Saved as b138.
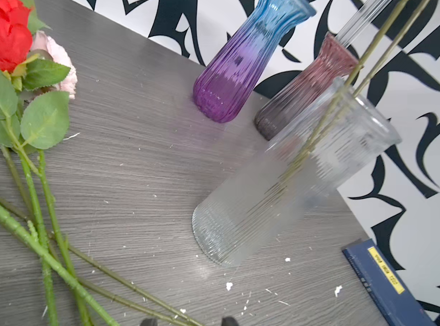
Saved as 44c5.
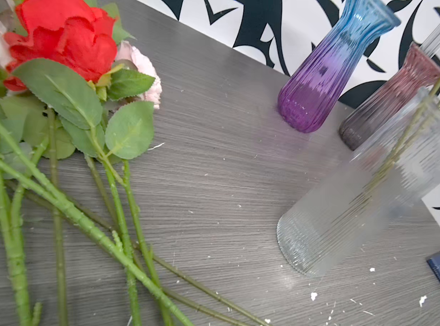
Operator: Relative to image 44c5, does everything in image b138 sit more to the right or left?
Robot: Left
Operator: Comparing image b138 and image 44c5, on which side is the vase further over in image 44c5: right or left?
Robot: Right
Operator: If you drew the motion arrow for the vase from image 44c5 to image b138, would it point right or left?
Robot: Left
